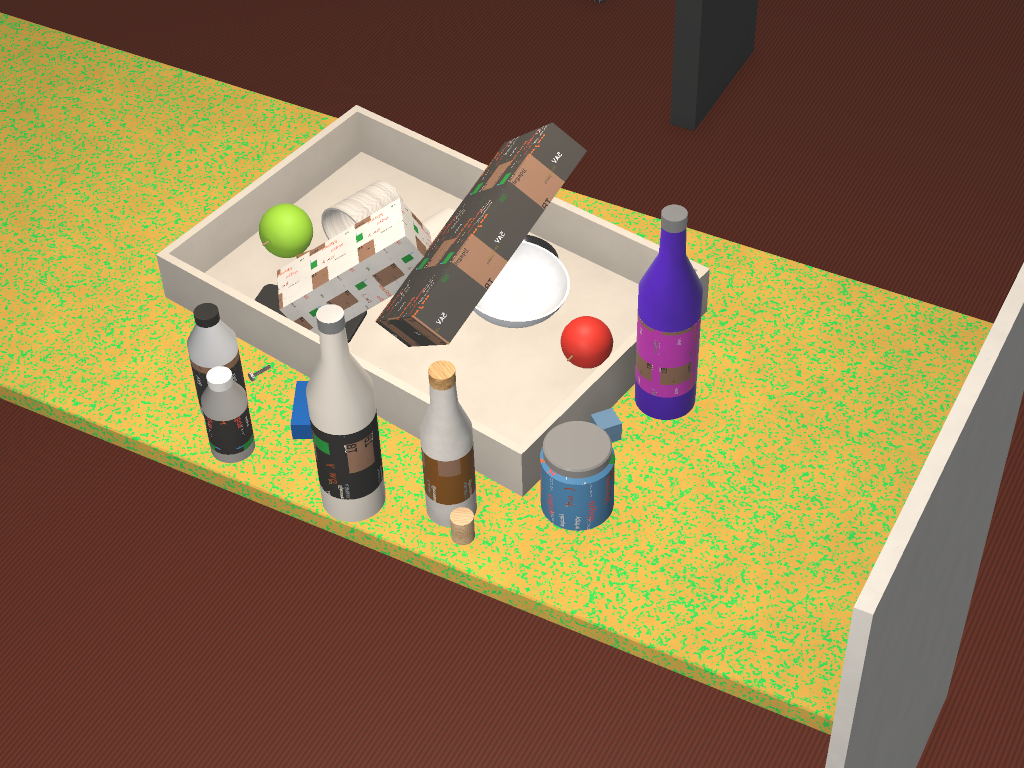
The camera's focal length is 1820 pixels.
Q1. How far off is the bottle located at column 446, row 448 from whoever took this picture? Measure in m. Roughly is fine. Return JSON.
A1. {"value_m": 2.0}

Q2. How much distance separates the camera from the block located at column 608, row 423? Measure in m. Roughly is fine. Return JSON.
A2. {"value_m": 2.2}

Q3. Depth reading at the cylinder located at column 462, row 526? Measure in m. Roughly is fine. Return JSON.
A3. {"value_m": 2.1}

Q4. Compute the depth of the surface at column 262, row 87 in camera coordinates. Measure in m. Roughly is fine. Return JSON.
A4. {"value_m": 4.1}

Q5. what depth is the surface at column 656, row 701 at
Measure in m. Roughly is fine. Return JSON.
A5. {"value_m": 2.9}

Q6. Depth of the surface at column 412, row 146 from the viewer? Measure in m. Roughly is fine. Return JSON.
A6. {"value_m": 2.6}

